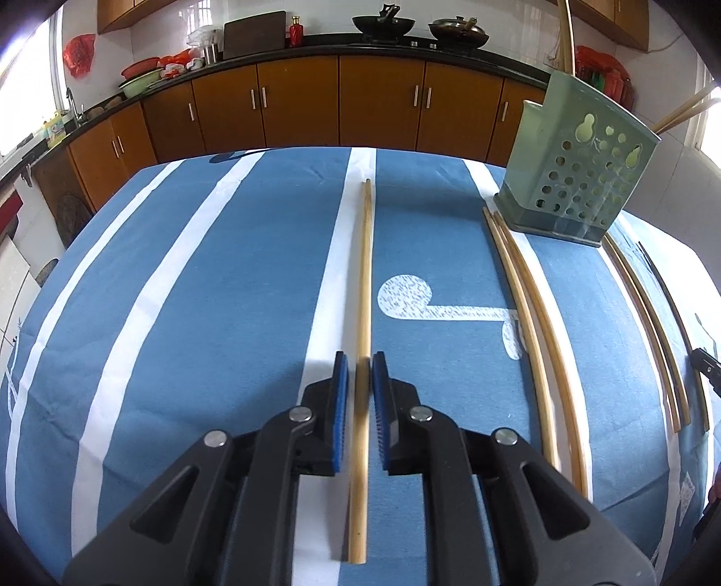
Using depth, how far is the desk at (203, 293) from the point at (195, 422)? Give it in cm. Number only.

8.1

Using depth, how far is the point at (353, 346) from the point at (510, 93)? Give it in cm. Number only.

142.0

Using depth, how far is the point at (344, 156) from the point at (271, 153)? Give it in cm. Number only.

9.0

Using depth, how far is the point at (450, 69) from the point at (288, 245)? Give it in cm. Number only.

125.6

